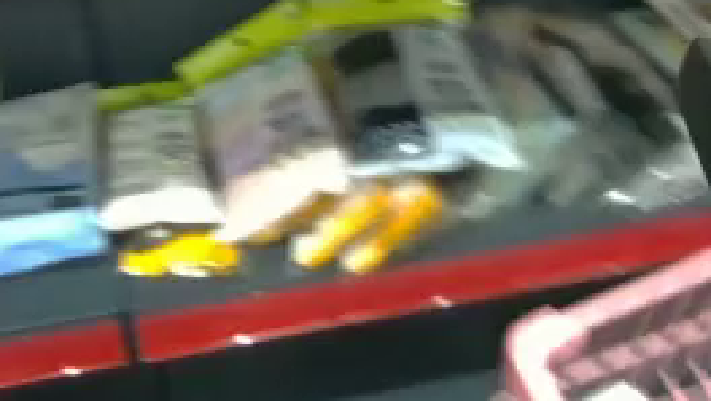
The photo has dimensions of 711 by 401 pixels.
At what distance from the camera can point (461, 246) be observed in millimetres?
796

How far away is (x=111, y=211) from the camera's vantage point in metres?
0.771

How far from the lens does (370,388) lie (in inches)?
45.63

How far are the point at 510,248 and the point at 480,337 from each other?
1.288ft

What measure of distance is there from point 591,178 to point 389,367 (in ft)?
1.440

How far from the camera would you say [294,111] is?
0.803 meters

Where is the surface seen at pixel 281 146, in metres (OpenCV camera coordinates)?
(-0.069, -0.047, 0.783)

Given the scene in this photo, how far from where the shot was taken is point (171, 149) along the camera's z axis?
823 millimetres

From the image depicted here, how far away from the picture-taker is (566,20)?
96.3 centimetres

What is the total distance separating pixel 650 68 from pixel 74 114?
1.903ft

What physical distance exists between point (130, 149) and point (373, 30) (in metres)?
0.256

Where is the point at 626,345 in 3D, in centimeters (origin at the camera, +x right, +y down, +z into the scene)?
(15.5, 8.4, 55.3)

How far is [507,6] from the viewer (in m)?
0.970

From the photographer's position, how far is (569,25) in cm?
95.4

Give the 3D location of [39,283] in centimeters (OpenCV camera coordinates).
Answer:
(-28.1, 7.4, 76.8)

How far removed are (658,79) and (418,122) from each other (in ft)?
0.955

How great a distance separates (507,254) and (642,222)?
0.428 ft

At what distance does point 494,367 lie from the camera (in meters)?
1.187
